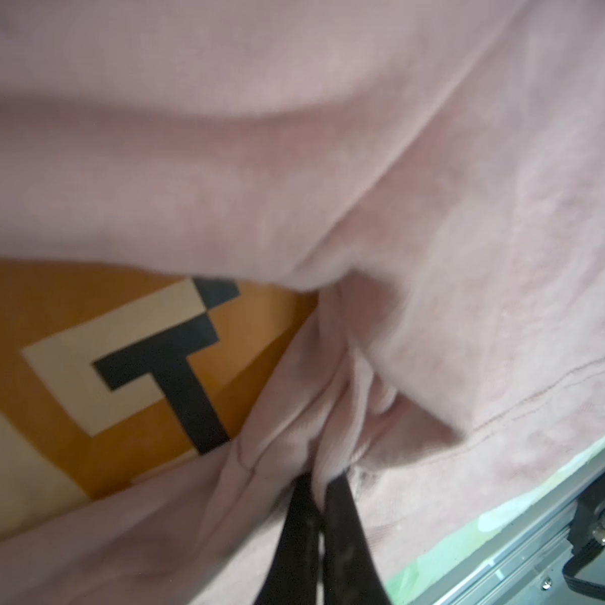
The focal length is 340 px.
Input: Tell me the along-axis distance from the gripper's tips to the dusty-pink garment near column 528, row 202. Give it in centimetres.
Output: 0.9
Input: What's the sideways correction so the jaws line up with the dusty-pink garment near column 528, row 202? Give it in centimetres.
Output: 4.3 to the right
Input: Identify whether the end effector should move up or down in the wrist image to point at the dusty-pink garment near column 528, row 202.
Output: up
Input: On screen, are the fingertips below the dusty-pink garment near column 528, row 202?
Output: yes
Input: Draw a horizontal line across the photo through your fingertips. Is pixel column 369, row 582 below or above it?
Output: below
